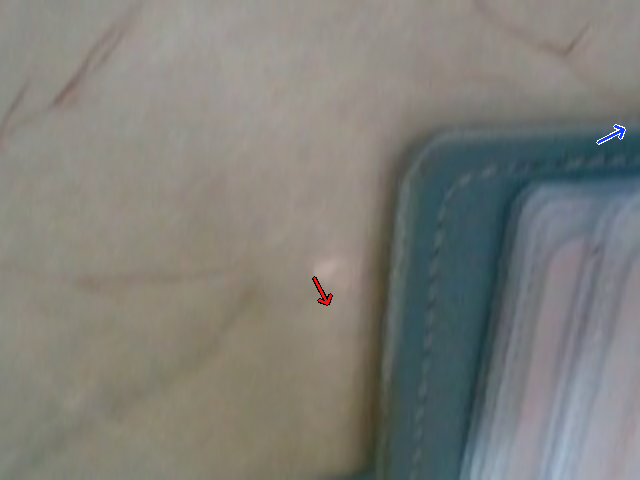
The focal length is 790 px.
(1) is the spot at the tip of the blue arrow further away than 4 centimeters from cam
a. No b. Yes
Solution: b.
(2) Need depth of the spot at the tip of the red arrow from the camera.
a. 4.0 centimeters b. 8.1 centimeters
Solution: b.
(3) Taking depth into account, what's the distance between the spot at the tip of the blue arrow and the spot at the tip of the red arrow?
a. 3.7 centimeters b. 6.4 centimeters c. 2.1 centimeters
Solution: a.
